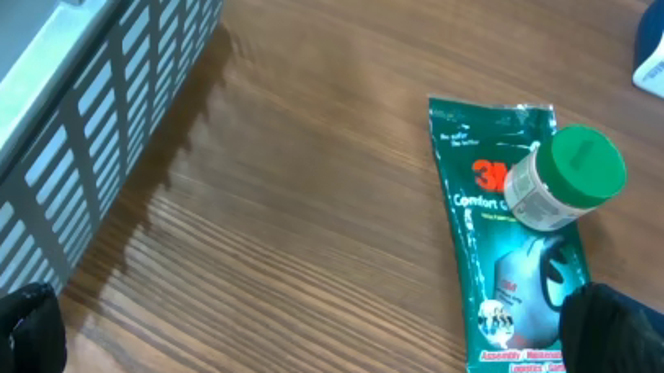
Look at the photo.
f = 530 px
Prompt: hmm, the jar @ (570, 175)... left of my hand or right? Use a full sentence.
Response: Measured against the claw, the jar @ (570, 175) lies right.

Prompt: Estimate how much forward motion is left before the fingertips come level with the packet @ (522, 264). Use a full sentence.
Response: In the gripper's forward direction, the gap from the tips to the packet @ (522, 264) measures 28.2 cm.

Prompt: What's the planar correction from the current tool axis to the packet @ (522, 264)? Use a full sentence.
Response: The alignment correction needed for the packet @ (522, 264) in the gripper's own frame is 17.3 cm to the right and 23.4 cm down.

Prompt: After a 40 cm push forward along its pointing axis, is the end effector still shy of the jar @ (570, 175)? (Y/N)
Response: N

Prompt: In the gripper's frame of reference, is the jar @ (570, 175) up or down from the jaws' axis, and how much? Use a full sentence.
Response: The up/down offset of the jar @ (570, 175) from the tool axis, in the tool frame, is 14.6 cm down.

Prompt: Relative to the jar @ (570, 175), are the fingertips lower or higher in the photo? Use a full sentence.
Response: The fingertips are lower in the photo.

